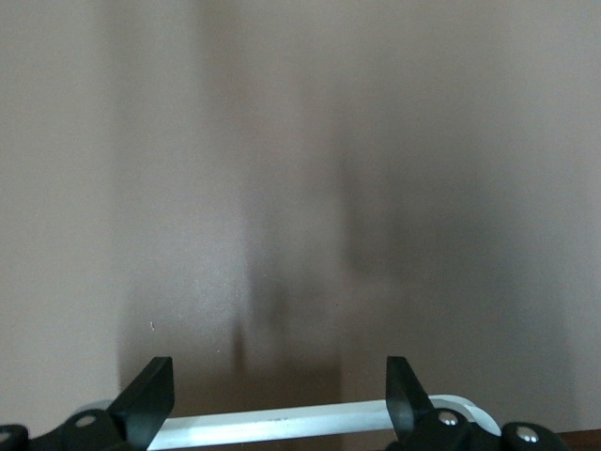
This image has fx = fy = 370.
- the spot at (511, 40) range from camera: 0.303 meters
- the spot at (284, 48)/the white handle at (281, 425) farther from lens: the spot at (284, 48)
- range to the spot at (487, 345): 0.287 meters
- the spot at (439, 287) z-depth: 0.289 meters
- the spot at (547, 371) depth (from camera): 0.286 meters
